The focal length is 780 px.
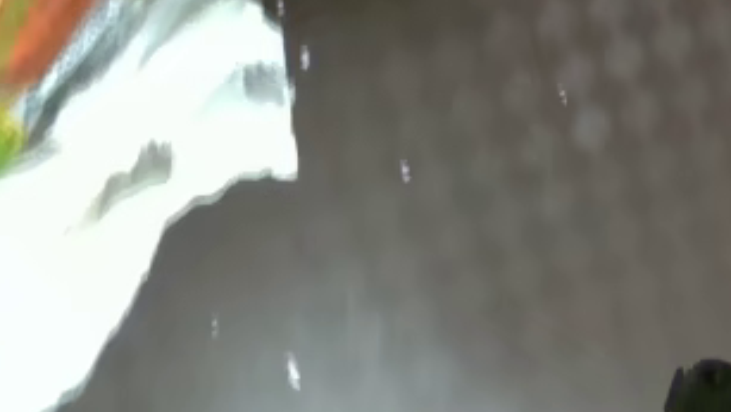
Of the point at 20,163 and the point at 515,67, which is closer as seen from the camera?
the point at 20,163

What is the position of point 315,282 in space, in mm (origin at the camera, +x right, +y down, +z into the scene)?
(-16, 22, 235)

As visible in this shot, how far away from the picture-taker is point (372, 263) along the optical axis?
23.9 centimetres

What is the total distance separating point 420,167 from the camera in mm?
239

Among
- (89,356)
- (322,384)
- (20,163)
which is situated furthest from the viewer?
(322,384)

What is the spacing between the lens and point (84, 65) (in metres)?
0.197

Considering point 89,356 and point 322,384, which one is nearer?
point 89,356

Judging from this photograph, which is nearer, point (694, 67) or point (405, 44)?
point (405, 44)

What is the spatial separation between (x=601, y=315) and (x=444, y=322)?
52mm

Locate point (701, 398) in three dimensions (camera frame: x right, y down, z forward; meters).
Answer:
(0.037, 0.021, 0.092)

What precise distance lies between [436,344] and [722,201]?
10.5 centimetres

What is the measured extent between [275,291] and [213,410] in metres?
0.039

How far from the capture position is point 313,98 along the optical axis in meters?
0.230

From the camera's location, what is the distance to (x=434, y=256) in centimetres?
24.2

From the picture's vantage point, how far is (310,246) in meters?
0.234

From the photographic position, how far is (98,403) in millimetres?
225

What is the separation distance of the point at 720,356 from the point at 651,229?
4.8 centimetres

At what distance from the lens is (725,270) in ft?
0.865

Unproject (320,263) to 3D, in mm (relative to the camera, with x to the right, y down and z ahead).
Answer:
(-14, 17, 235)

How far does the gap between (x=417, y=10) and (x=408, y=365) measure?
109 mm

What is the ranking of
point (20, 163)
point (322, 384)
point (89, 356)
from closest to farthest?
point (20, 163)
point (89, 356)
point (322, 384)

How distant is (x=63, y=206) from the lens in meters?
0.200

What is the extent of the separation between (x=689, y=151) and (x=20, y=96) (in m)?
0.204
